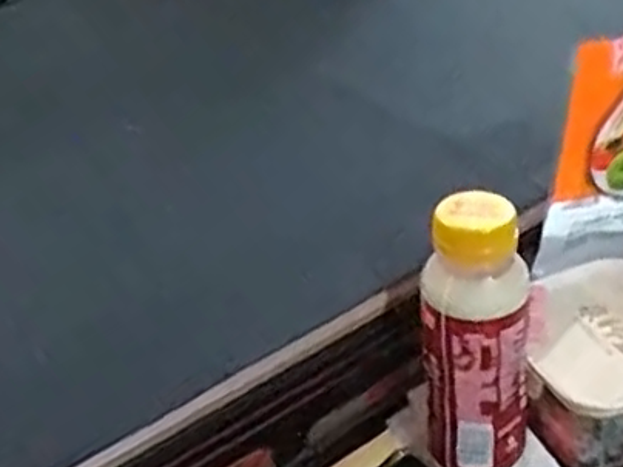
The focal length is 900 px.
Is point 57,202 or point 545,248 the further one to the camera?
point 57,202

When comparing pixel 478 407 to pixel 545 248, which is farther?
pixel 545 248

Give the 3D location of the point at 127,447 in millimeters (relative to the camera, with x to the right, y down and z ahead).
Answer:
(-83, 97, 428)

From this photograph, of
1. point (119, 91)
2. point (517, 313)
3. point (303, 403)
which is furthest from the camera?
point (119, 91)

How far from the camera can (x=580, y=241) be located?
1.841 ft

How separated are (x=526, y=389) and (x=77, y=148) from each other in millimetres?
615

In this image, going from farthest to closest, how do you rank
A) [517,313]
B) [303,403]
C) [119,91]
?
[119,91]
[303,403]
[517,313]

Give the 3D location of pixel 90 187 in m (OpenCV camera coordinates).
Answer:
(-0.230, -0.049, 0.972)

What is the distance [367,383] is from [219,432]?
0.304 ft

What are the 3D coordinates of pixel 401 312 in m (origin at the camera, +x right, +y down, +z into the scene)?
(0.050, 0.043, 0.497)

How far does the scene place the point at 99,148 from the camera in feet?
3.208

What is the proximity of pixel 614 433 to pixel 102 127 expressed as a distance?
639 millimetres

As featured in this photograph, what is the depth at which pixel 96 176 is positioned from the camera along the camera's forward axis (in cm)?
98.8

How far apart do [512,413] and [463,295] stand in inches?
3.32

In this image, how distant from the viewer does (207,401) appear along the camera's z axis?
444 mm

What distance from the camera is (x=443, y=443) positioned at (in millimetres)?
497

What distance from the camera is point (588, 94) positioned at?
18.36 inches

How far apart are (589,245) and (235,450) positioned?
0.258 meters

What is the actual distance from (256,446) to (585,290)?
8.68 inches

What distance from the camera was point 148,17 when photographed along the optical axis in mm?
941

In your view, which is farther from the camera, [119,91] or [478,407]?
[119,91]

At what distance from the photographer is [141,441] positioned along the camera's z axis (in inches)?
16.96

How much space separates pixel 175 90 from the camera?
3.192ft
